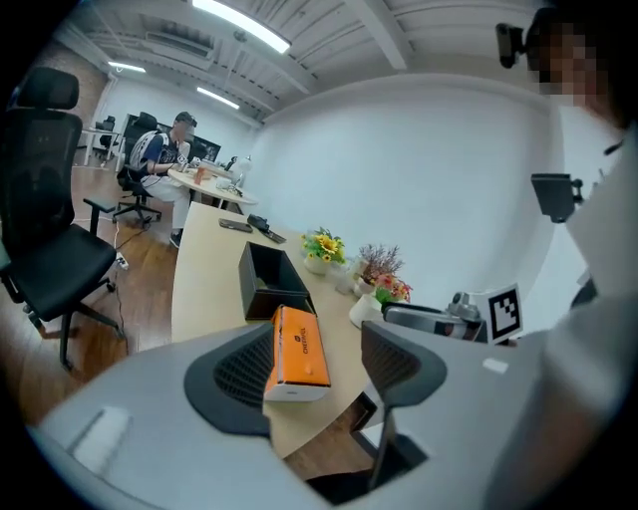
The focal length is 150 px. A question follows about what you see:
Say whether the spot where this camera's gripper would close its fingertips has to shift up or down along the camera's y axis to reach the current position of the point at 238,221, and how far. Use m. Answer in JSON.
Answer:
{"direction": "up", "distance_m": 0.223}

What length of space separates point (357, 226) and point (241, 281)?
3.423 ft

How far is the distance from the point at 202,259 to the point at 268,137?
3.918 m

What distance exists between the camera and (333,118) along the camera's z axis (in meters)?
1.595

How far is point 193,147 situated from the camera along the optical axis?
3021mm

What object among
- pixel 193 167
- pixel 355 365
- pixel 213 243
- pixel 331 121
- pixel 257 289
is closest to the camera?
pixel 257 289

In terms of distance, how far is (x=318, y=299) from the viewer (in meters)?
0.516

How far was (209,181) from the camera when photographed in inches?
48.21

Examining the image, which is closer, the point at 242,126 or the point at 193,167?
the point at 193,167

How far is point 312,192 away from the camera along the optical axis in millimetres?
1659

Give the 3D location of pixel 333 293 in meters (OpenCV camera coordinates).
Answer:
(0.062, 0.167, 0.607)

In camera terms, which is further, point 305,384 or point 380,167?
point 380,167

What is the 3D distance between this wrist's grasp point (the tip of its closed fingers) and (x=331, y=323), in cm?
36.0

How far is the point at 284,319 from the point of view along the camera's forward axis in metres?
0.260

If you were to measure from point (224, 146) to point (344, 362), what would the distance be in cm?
563.9

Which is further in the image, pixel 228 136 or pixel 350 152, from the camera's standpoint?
pixel 228 136

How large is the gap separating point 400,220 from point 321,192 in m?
0.902

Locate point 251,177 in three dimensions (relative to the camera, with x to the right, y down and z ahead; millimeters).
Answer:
(-1572, -1775, 3173)

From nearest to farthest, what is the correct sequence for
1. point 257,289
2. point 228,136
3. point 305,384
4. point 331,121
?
point 305,384 < point 257,289 < point 331,121 < point 228,136

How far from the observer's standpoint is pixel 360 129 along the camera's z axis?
1.294 m

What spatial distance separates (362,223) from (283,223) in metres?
1.143

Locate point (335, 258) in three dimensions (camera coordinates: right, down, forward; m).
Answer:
(0.077, 0.026, 0.682)

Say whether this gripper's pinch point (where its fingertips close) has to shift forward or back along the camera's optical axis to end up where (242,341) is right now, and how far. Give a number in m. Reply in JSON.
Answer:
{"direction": "back", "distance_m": 0.048}

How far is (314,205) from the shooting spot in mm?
1609

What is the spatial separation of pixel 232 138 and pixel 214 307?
5495 mm

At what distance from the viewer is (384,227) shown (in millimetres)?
1062

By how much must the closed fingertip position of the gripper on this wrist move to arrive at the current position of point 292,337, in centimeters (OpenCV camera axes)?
(-5.1, 8.8, 12.1)
